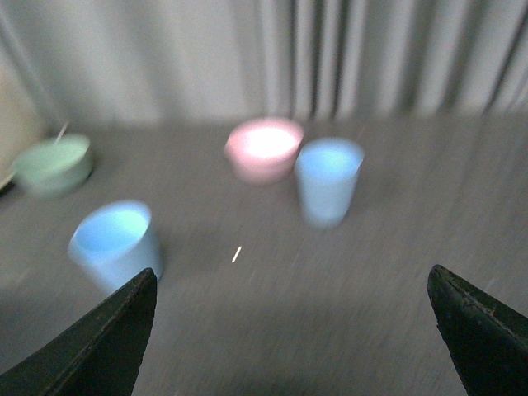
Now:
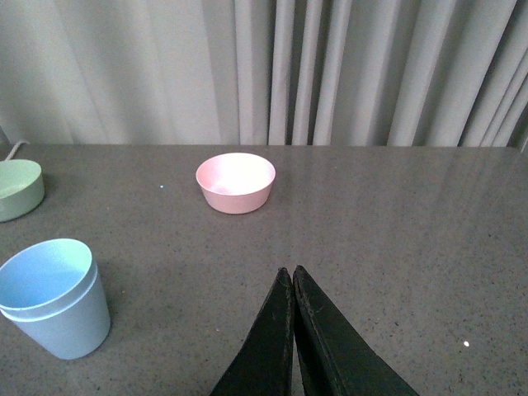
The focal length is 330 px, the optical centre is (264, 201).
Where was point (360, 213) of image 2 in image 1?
[384, 173]
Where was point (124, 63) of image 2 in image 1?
[156, 41]
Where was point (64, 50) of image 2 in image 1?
[102, 33]
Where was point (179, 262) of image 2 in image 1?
[216, 220]
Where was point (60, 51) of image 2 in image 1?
[98, 34]
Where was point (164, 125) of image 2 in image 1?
[195, 100]
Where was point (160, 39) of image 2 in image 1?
[189, 16]
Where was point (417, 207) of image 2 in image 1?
[440, 167]
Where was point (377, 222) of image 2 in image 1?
[400, 181]
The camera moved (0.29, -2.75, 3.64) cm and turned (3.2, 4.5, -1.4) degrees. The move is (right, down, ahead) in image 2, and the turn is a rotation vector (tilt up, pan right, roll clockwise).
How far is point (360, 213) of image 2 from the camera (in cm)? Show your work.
Match in image 1: (384, 173)
Lens distortion: small
Corrected for the turn = (384, 173) rotated by (-3.2, -4.5, 1.4) degrees = (356, 195)
Disparity in y = 195 - 213 = -18 px
Pixels from centre = 195 - 201 = -6 px
Depth = (focal length * move down - pixels from centre * move ahead) / disparity = (330 * (-2.75) - (-6) * 3.64) / (-18) = (-907.5 - (-21.84)) / (-18) = -885.66 / (-18) = 49.2 cm
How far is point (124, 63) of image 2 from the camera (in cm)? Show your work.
Match in image 1: (156, 41)
Lens distortion: small
Corrected for the turn = (156, 41) rotated by (-3.2, -4.5, 1.4) degrees = (133, 56)
Disparity in x = 133 - 124 = 9 px, too small to triangulate
Depth by eye ≈ 59.8 cm
